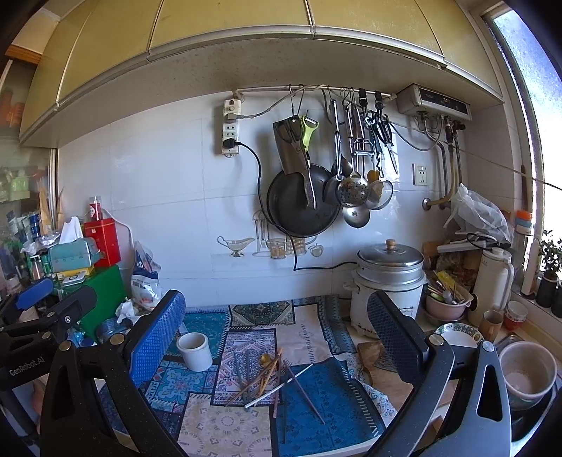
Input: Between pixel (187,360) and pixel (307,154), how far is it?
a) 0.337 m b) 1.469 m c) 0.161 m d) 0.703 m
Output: d
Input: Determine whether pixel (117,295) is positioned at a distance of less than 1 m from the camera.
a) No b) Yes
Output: b
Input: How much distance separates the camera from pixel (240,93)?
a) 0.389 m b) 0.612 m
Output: b
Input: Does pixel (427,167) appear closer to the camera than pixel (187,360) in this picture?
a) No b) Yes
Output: a
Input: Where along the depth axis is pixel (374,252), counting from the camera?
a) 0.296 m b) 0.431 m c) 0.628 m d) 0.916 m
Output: c
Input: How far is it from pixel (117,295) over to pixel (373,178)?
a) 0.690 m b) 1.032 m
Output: b
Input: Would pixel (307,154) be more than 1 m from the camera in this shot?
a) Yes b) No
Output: b
